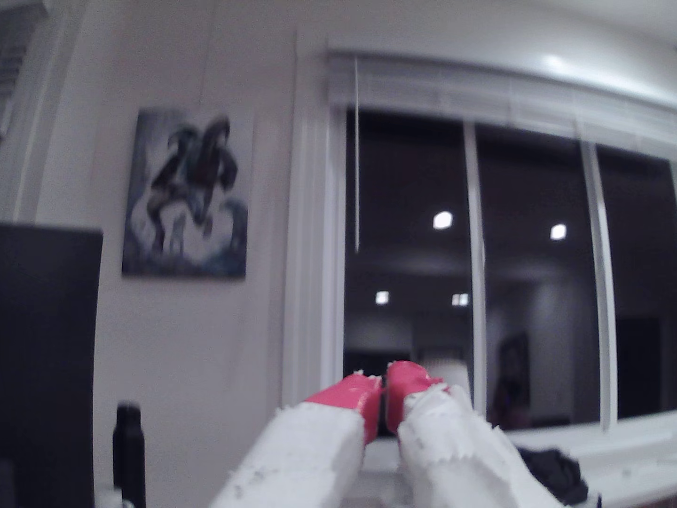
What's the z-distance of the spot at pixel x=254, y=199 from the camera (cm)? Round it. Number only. 236
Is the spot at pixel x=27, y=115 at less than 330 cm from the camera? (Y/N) Y
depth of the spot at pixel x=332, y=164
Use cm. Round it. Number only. 242
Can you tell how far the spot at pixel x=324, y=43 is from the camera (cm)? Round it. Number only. 257
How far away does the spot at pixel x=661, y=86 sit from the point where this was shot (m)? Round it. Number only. 2.67
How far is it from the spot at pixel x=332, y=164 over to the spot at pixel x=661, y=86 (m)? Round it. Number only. 1.97
